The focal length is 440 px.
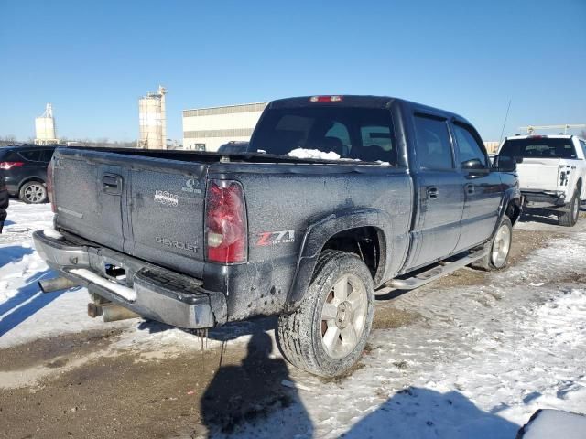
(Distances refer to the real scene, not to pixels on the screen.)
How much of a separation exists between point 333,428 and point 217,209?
4.75ft

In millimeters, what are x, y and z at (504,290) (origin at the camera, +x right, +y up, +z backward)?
(2585, -869, -5430)

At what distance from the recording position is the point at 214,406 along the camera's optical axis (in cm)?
279

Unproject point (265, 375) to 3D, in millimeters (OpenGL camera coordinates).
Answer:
(-200, -1118, -3174)

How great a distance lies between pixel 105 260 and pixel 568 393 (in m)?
3.22

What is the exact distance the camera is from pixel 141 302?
252 centimetres

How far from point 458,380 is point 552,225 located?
941 cm

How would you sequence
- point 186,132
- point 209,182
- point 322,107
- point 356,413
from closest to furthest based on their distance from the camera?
point 209,182 < point 356,413 < point 322,107 < point 186,132

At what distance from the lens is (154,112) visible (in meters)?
44.4

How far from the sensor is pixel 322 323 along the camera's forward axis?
10.6ft

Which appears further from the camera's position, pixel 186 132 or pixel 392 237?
pixel 186 132

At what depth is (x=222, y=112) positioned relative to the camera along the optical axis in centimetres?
4878

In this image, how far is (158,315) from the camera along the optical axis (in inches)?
96.0

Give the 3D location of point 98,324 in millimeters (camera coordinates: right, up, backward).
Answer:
(-1766, -951, -4023)

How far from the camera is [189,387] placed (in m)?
3.02

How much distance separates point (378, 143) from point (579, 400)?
7.92 feet

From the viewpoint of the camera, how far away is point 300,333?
290 cm

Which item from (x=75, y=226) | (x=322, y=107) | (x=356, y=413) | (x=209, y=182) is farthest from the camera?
(x=322, y=107)

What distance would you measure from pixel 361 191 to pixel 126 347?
7.42 ft

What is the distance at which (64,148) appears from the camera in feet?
11.1

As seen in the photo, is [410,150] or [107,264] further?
[410,150]

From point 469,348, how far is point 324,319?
144 centimetres

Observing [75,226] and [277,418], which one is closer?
[277,418]
